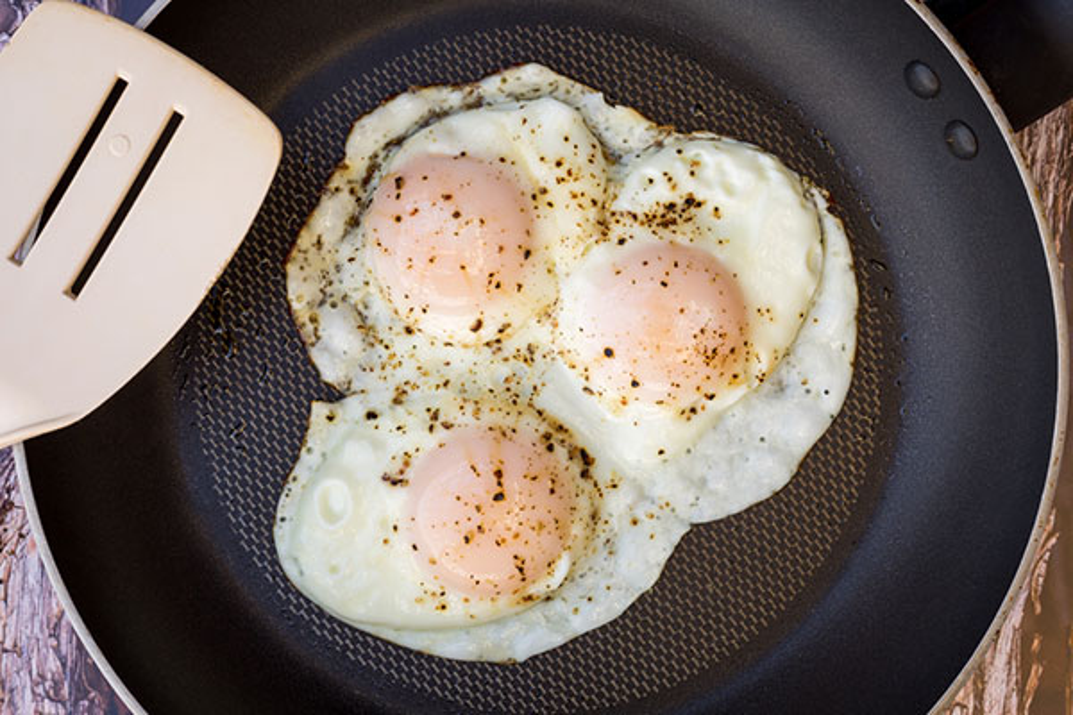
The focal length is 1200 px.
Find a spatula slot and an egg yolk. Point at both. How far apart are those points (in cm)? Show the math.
Spatula slot: pixel (127, 202), depth ≈ 27.9 cm
Egg yolk: pixel (449, 240), depth ≈ 27.4 cm
Gap in the image plane ≈ 7.6 cm
Depth gap = 27.9 − 27.4 = 0.5 cm
Straight-line distance = √(gap in the image plane² + depth gap²) = √(7.6² + 0.5²) = 7.6 cm
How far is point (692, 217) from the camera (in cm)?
28.4
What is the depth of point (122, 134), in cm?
25.9
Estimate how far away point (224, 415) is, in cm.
29.4
